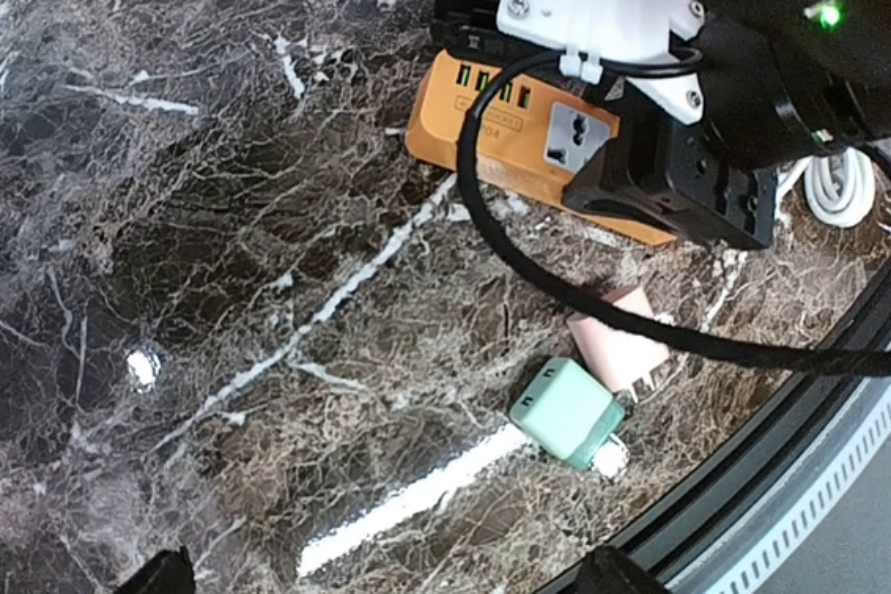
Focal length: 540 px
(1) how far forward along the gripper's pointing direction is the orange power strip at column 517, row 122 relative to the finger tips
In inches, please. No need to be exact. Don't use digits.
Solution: eight inches
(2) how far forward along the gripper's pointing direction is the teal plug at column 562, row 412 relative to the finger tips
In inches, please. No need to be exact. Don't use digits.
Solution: six inches
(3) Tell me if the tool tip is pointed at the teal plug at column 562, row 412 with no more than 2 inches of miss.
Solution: no
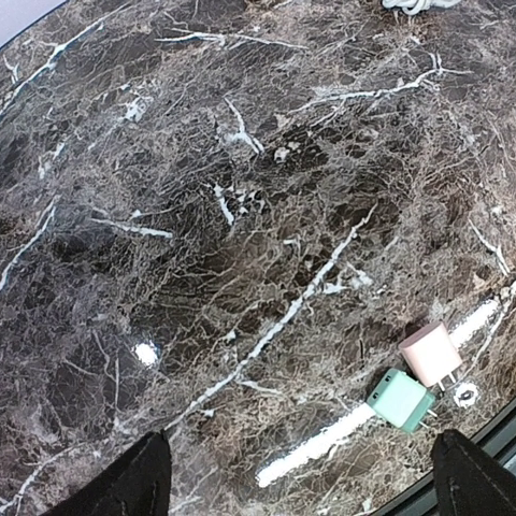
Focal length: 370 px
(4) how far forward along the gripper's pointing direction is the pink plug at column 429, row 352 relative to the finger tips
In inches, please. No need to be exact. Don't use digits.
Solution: seven inches
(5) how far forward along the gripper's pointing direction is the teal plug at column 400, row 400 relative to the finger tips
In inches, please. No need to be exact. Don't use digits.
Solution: six inches
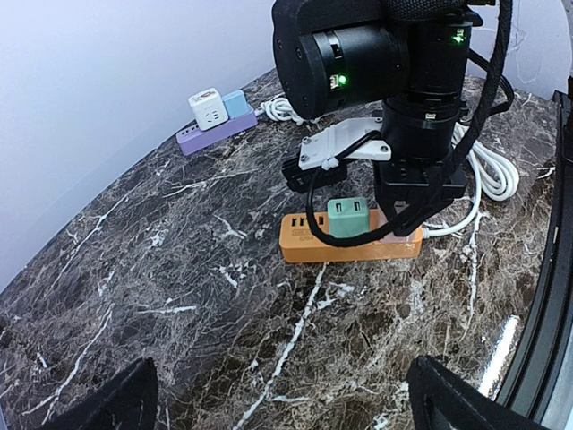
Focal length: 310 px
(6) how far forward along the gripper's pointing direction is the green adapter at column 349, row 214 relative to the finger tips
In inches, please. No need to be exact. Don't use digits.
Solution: eight inches
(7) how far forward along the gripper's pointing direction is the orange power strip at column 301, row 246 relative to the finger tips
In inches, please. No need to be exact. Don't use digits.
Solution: nine inches
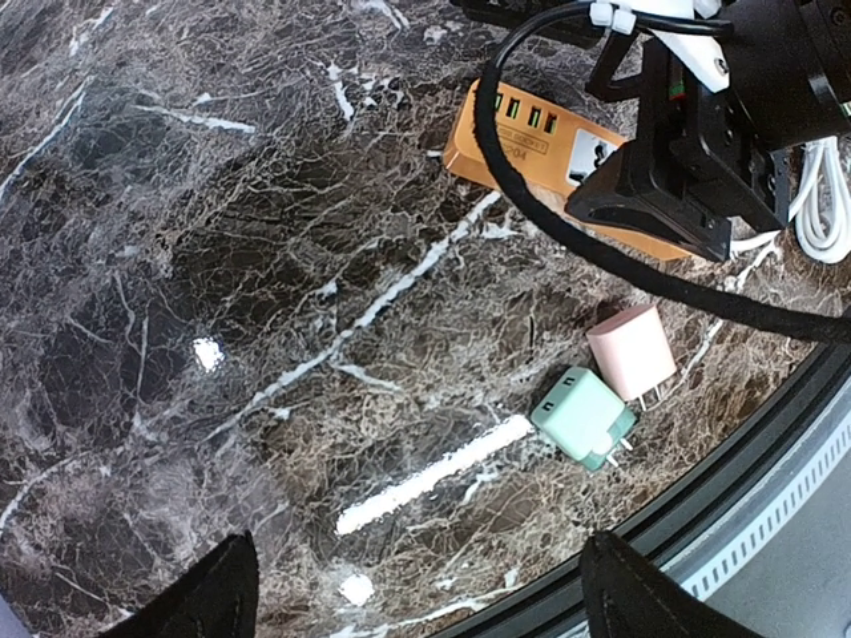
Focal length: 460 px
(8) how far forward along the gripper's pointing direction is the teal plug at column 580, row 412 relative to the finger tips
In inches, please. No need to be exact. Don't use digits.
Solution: five inches
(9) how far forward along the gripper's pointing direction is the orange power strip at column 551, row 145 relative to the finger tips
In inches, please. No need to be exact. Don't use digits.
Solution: seven inches
